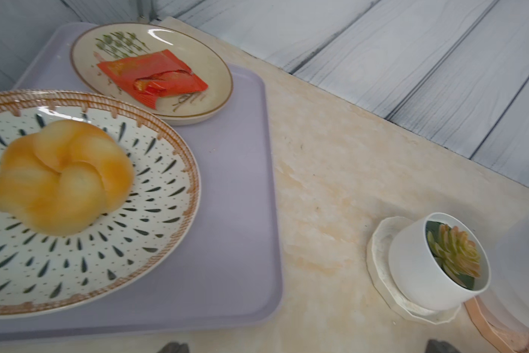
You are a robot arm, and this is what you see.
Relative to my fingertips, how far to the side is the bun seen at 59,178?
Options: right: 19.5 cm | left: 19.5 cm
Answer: left: 19.5 cm
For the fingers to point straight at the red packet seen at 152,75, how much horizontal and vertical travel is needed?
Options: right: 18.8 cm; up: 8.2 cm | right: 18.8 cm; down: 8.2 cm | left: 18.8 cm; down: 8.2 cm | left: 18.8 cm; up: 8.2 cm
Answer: left: 18.8 cm; up: 8.2 cm
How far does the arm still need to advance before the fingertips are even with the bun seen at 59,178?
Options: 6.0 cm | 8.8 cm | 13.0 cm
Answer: 13.0 cm
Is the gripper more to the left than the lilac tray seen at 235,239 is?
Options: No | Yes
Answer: No
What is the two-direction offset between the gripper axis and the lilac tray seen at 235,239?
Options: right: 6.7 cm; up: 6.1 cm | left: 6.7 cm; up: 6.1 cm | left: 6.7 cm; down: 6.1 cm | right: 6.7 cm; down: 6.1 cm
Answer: left: 6.7 cm; down: 6.1 cm
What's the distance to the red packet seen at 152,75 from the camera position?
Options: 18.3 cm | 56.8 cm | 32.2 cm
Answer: 32.2 cm
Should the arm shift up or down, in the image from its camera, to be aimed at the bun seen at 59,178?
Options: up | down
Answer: up
